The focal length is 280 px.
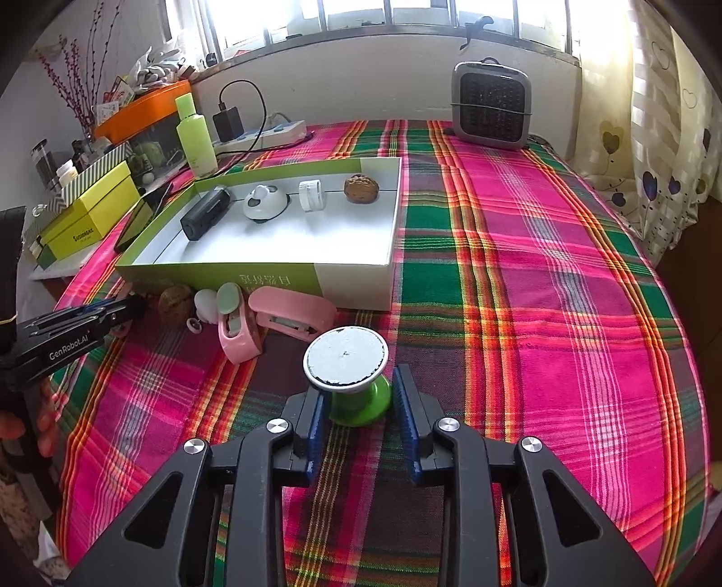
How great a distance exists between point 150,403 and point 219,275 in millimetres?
97

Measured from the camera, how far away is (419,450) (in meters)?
0.071

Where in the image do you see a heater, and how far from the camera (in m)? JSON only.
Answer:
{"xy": [491, 106], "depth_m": 0.280}

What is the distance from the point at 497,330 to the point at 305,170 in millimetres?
219

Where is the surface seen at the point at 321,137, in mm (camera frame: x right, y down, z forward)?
(-64, -282, 412)

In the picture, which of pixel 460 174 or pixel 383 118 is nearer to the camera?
pixel 460 174

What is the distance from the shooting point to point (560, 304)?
14.5 cm

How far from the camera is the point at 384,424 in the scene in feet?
0.388

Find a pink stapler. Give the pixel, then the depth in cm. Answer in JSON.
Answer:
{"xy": [293, 313], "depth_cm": 13.9}

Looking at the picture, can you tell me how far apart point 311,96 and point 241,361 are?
24.40 inches

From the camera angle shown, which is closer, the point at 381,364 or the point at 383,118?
the point at 381,364

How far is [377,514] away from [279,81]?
737 mm

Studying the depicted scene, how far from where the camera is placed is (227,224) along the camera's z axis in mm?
248

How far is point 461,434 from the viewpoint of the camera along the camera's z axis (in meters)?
0.073

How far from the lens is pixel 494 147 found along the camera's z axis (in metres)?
0.333

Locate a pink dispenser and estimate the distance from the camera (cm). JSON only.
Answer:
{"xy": [236, 334], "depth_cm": 13.9}

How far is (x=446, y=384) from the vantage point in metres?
0.126

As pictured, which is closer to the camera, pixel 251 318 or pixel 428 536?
pixel 428 536

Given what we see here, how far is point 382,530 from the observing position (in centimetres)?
8.6

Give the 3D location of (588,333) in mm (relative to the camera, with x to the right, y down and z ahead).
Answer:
(142, 19, 128)
